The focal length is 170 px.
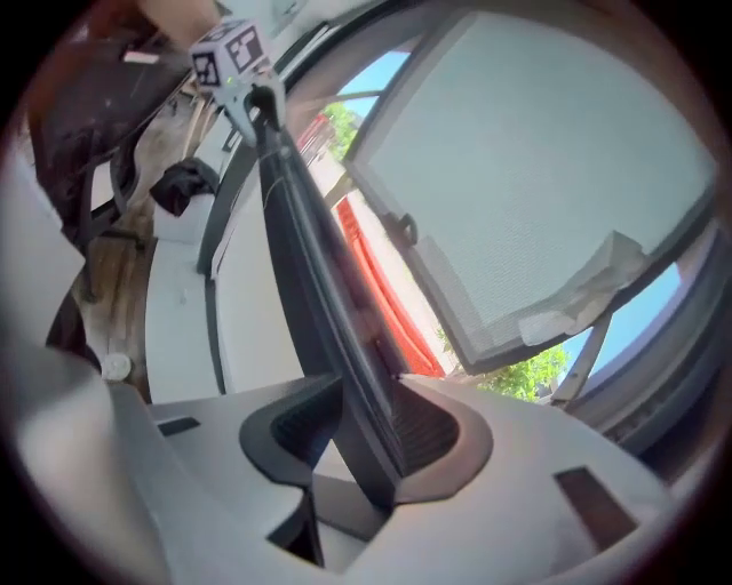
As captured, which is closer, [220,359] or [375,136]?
[375,136]

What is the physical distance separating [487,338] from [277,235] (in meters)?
0.43

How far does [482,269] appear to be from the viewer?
320mm

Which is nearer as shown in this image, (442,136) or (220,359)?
(442,136)

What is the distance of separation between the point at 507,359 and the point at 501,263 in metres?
0.19

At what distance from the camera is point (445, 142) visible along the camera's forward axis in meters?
0.32

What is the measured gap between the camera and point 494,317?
308 mm

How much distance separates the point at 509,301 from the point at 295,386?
1.246 ft

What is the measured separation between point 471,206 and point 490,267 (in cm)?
13.7

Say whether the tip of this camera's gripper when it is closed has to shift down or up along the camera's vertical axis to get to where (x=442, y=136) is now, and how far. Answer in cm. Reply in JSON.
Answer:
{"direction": "up", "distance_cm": 42.7}

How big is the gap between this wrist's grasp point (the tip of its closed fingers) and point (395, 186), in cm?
50.2

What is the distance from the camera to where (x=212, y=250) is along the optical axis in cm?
65.5

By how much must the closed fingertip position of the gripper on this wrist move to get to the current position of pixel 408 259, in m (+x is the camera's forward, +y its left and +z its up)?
(0.317, -0.113, 0.124)

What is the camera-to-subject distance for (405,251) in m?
0.43

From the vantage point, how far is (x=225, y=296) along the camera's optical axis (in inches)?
25.68

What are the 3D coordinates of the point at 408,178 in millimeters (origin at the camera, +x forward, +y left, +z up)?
(419, -115, 299)

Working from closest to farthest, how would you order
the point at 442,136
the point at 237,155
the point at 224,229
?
1. the point at 442,136
2. the point at 237,155
3. the point at 224,229

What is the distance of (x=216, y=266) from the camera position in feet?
2.38

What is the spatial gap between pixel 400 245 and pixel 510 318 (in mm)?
304

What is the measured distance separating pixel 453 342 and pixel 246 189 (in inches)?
31.81

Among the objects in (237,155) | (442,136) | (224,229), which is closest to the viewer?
(442,136)

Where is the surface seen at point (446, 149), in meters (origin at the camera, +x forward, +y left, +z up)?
(0.326, -0.191, 0.333)

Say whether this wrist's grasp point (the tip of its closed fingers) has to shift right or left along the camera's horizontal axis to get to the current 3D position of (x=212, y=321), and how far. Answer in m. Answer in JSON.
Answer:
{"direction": "left", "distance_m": 0.735}

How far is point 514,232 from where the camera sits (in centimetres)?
26.2

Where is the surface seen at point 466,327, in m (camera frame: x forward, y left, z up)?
(0.356, -0.225, -0.089)

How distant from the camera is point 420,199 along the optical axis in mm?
406

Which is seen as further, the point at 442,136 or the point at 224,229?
the point at 224,229
